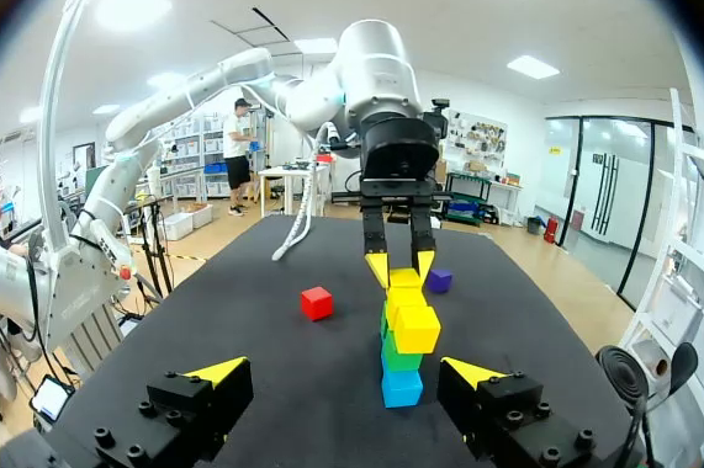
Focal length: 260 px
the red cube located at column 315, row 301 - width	4.0 cm
